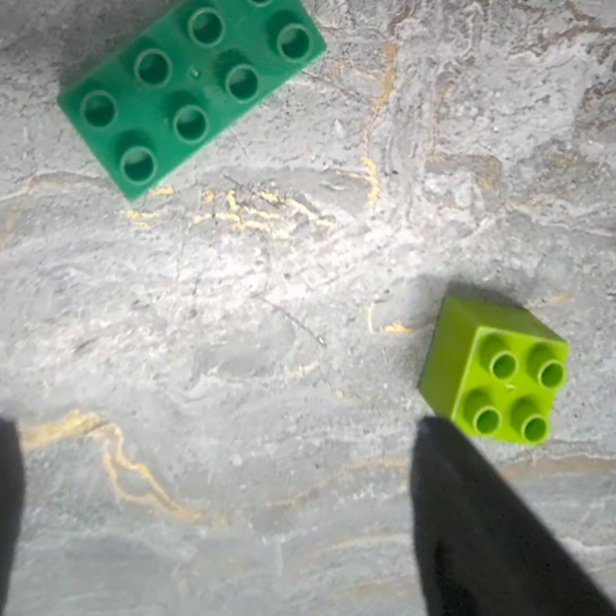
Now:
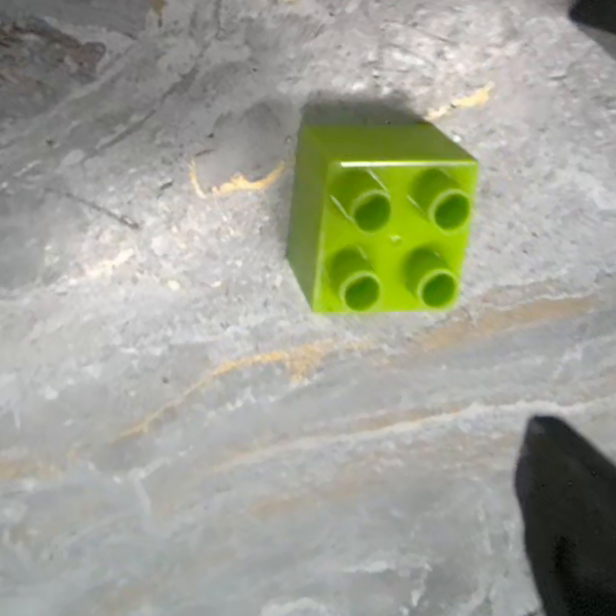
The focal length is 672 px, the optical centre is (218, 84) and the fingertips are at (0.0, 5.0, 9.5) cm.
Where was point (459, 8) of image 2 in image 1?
[557, 235]
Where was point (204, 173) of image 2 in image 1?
[377, 316]
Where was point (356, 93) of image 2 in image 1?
[484, 280]
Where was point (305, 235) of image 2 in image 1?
[444, 374]
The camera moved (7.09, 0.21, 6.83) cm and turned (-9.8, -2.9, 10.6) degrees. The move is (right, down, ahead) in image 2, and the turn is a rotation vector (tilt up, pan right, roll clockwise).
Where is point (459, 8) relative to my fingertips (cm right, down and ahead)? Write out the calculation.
Same point in image 1: (557, 235)
Lens distortion: small
With the camera's turn undone = (557, 235) rotated by (9.8, 2.9, -10.6) degrees = (607, 52)
Shift in x = 607 - 459 = 148 px
Pixels from centre = 607 - 218 = 389 px
Depth = (focal length * move right - pixels from centre * move ahead) / shift = (672 * 7.09 - 389 * 6.83) / 148 = (4764.48 - 2656.87) / 148 = 2107.61 / 148 = 14.2 cm
Right of the camera = (x - centre x) * depth / focal length = (459 - 218) * 14.2 / 672 = 5.1 cm
Down from the camera = (y - centre y) * depth / focal length = (8 - 84) * 14.2 / 672 = -1.6 cm
From the fingertips = (right, down, depth) - fingertips = (5.1, -1.6, 14.2) - (0.0, 5.0, 9.5) = (5.1, -6.6, 4.7) cm
Would closing now pinch that exact spot? no
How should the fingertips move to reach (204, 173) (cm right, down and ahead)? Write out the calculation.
Same point in image 1: (377, 316)
Lens distortion: small
With the camera's turn undone = (377, 316) rotated by (9.8, 2.9, -10.6) degrees = (435, 161)
Shift in x = 435 - 204 = 231 px
Pixels from centre = 435 - 218 = 217 px
Depth = (focal length * move right - pixels from centre * move ahead) / shift = (672 * 7.09 - 217 * 6.83) / 231 = (4764.48 - 1482.11) / 231 = 3282.37 / 231 = 14.2 cm
Right of the camera = (x - centre x) * depth / focal length = (204 - 218) * 14.2 / 672 = -0.3 cm
Down from the camera = (y - centre y) * depth / focal length = (173 - 84) * 14.2 / 672 = 1.9 cm
From the fingertips = (right, down, depth) - fingertips = (-0.3, 1.9, 14.2) - (0.0, 5.0, 9.5) = (-0.3, -3.1, 4.7) cm
Would closing now pinch that exact spot? no
